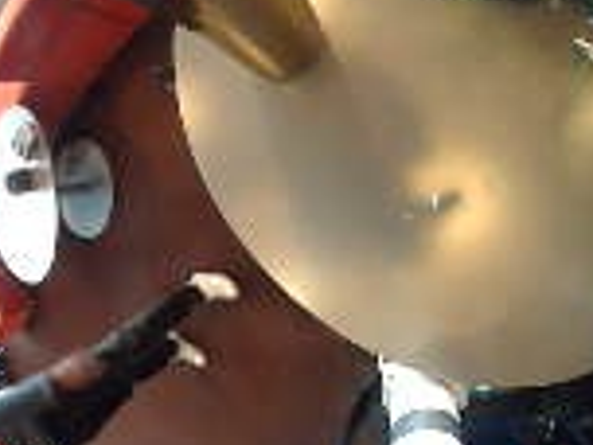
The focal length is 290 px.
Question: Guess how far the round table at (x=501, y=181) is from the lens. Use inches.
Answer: approximately 11.6 inches

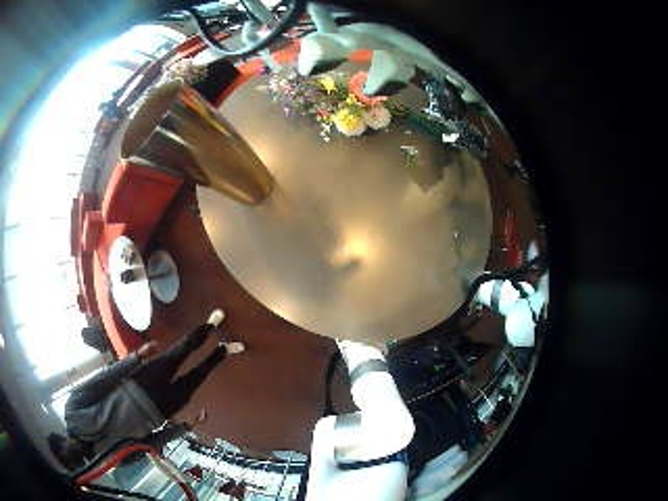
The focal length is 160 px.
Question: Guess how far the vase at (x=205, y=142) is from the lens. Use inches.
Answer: approximately 5.1 inches

